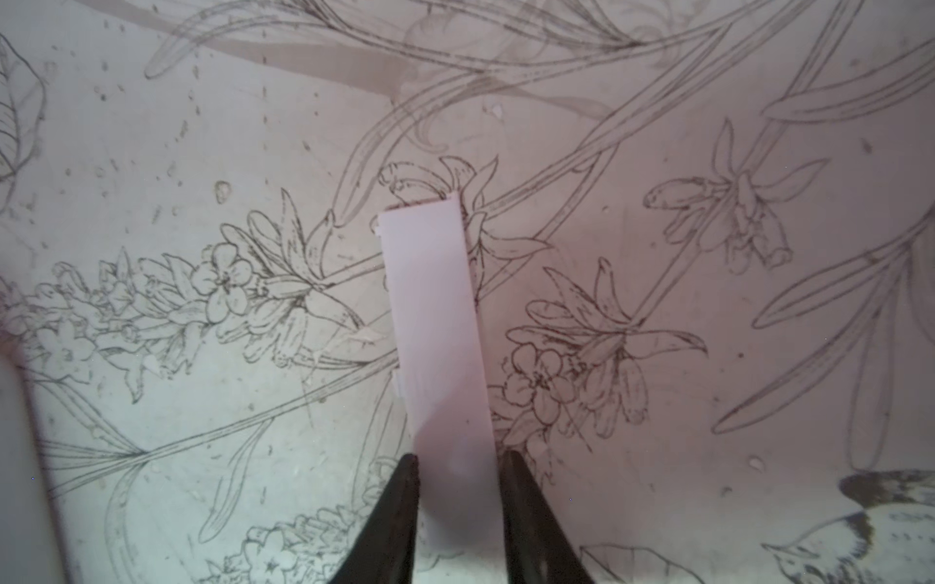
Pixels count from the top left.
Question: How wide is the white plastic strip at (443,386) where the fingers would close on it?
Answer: Approximately 2.6 centimetres

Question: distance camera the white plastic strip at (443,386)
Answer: Approximately 9.9 centimetres

